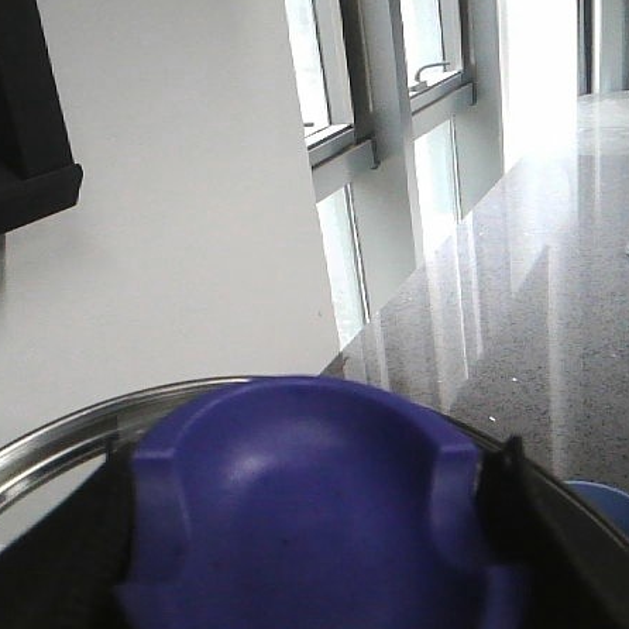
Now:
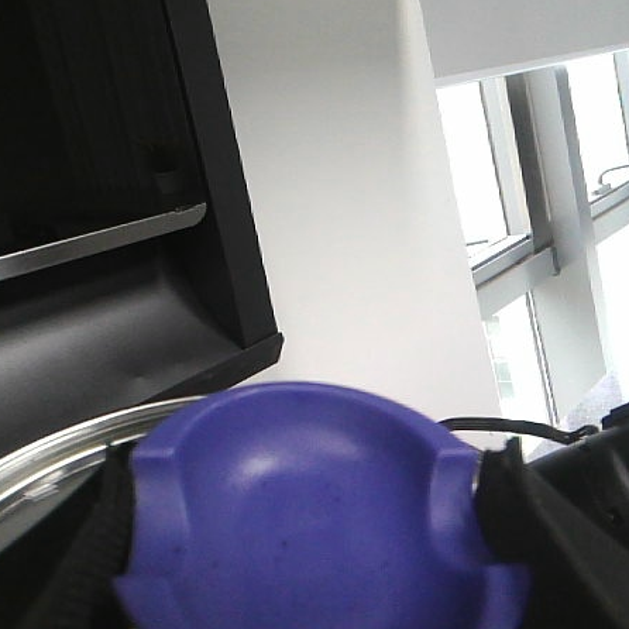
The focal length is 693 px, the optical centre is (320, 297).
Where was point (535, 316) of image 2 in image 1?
[353, 210]
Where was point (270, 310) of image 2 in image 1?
[62, 133]
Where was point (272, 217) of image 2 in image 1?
[64, 19]
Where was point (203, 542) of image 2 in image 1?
moved
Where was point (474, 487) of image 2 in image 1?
moved
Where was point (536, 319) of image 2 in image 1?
[354, 213]
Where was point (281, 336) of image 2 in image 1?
[79, 169]
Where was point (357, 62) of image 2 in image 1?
out of view
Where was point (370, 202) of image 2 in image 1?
[193, 26]
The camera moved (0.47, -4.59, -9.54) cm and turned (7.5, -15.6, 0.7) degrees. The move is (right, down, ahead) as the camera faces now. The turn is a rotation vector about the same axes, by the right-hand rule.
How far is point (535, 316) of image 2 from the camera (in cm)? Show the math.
In image 1: (353, 210)
Lens distortion: small
With the camera's turn undone = (353, 210) rotated by (-7.5, 15.6, -0.7) degrees = (548, 298)
Shift in y = 298 - 316 = -18 px
Pixels from centre = 298 - 297 = 1 px
Depth = (focal length × move down - pixels from centre × move ahead) / shift = (693 × (-4.59) - 1 × (-9.54)) / (-18) = (-3180.87 - (-9.54)) / (-18) = -3171.33 / (-18) = 176.2 cm
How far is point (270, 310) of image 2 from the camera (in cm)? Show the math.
In image 1: (62, 133)
Lens distortion: small
With the camera's turn undone = (62, 133) rotated by (-7.5, 15.6, -0.7) degrees = (264, 236)
Shift in y = 236 - 310 = -74 px
Pixels from centre = 236 - 297 = -61 px
Depth = (focal length × move down - pixels from centre × move ahead) / shift = (693 × (-4.59) - (-61) × (-9.54)) / (-74) = (-3180.87 - 581.94) / (-74) = -3762.81 / (-74) = 50.8 cm
